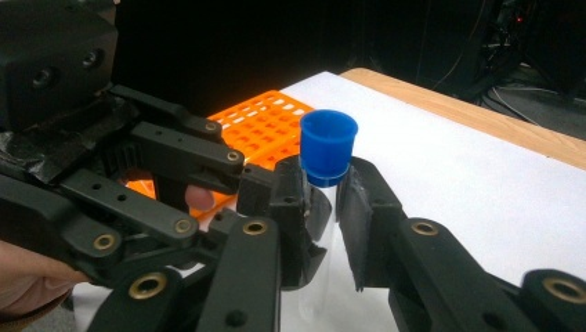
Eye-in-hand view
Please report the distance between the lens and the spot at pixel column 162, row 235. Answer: 0.104 meters
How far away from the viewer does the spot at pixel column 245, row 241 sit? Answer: 0.062 meters
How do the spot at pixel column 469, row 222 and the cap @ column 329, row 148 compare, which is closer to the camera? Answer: the cap @ column 329, row 148
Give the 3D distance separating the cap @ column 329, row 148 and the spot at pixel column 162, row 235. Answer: 0.070 meters
